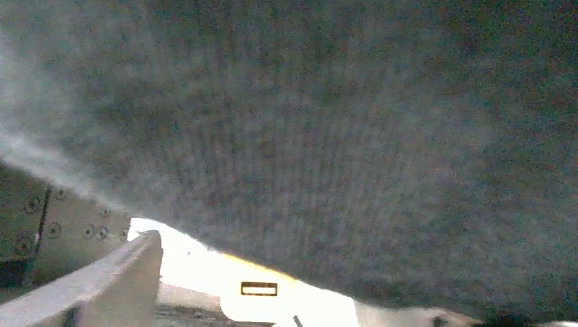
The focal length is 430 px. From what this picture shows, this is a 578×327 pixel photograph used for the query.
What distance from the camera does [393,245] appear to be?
0.065m

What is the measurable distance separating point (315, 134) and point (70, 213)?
14.5 cm

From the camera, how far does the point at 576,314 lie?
0.219 feet

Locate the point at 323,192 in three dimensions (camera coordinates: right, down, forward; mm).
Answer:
(4, 4, 54)

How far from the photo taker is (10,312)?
7.2cm

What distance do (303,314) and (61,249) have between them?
289 mm

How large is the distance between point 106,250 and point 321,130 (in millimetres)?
162

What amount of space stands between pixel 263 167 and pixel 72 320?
0.059m

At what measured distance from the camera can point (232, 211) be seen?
0.057m

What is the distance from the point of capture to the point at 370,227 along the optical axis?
59 mm

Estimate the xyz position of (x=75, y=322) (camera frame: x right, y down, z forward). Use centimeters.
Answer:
(-4.4, 3.2, 8.4)

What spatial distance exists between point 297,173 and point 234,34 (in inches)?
0.71

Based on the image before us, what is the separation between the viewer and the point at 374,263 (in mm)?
67

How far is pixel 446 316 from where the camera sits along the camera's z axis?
0.253 ft

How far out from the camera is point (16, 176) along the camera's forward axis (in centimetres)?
14.0

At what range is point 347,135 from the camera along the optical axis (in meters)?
0.050

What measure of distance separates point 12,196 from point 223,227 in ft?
0.383

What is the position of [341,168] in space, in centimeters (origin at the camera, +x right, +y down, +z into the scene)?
(0.6, 0.1, 5.2)
